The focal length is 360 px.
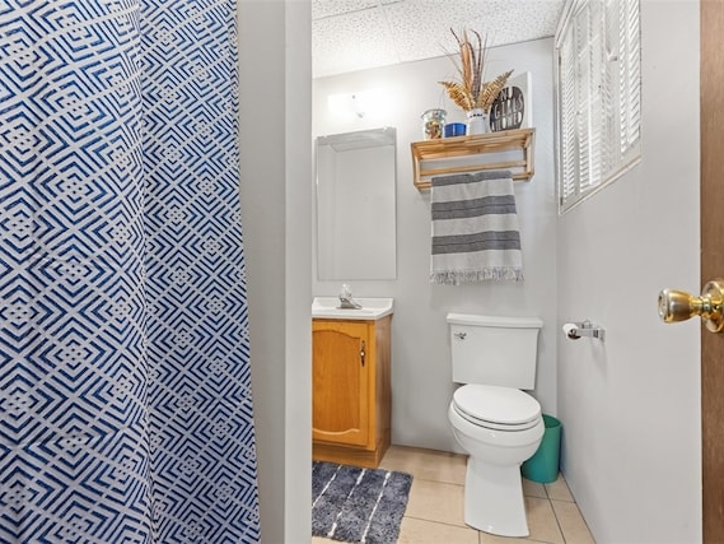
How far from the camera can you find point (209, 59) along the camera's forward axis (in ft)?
2.02

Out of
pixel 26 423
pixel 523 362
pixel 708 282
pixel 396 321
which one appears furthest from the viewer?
pixel 396 321

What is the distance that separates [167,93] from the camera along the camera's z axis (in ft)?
1.86

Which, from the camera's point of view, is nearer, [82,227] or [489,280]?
[82,227]

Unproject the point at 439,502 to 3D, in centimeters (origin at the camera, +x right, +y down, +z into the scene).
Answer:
(36, 107, 170)

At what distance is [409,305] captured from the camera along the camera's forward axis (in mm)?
2300

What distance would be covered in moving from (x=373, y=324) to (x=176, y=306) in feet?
4.80

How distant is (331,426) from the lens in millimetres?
2006

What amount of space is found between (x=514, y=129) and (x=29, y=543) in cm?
231

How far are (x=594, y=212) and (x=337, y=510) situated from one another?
1671 mm

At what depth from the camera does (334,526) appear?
154 cm

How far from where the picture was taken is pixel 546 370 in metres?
2.04

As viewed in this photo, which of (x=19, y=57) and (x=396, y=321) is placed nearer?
(x=19, y=57)

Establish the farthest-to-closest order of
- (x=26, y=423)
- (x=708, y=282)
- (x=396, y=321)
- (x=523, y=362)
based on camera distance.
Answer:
1. (x=396, y=321)
2. (x=523, y=362)
3. (x=708, y=282)
4. (x=26, y=423)

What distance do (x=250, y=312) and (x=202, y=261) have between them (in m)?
0.15

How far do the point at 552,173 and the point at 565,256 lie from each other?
50 centimetres

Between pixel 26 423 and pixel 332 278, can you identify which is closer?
pixel 26 423

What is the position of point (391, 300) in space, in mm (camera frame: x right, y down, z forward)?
(188, 179, 2332)

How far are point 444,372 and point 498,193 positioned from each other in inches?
43.0

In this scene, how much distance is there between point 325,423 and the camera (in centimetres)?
202

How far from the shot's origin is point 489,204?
2.02m

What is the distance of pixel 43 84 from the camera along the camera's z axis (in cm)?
38

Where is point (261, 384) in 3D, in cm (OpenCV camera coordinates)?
(-19, 21, 69)
